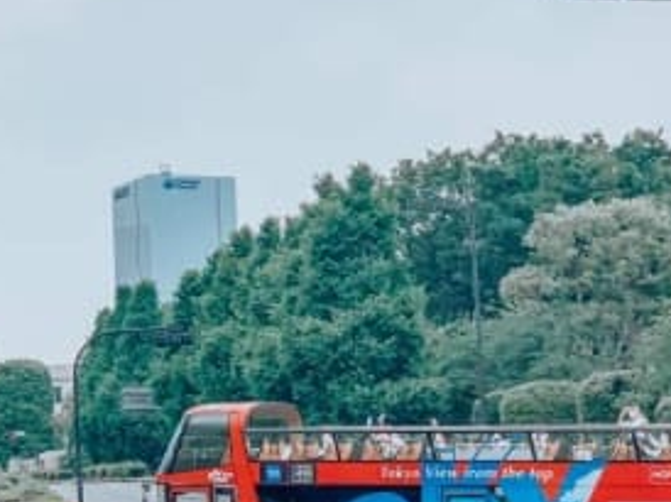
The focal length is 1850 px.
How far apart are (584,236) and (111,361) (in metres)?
25.9

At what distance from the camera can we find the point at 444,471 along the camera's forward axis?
1023 inches

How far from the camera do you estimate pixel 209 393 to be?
6181cm

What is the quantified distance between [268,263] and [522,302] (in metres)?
8.64

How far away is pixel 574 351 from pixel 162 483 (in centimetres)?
3371

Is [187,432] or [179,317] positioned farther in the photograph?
[179,317]

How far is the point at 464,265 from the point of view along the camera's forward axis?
3146 inches

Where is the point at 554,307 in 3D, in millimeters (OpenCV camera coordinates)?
(7202, 1852, 60982)

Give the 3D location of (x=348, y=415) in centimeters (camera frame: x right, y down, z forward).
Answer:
(40, 493, 5561)

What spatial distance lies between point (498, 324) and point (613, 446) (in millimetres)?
36620

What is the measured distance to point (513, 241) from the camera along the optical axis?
80.0m

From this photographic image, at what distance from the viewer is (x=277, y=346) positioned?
56308mm

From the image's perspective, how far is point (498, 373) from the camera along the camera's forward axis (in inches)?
2418

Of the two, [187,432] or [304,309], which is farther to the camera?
[304,309]

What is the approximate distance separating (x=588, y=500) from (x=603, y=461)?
0.58 m

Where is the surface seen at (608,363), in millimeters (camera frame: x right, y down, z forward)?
(8668, 3578, 58976)

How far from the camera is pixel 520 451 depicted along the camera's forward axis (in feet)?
84.0

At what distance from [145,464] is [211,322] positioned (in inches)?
524

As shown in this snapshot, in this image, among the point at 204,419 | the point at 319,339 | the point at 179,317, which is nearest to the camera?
the point at 204,419

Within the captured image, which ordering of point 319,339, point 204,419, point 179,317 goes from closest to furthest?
point 204,419 < point 319,339 < point 179,317

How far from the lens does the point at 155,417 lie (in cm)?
7206

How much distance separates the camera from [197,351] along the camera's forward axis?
63754 millimetres

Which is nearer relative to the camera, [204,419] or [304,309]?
[204,419]
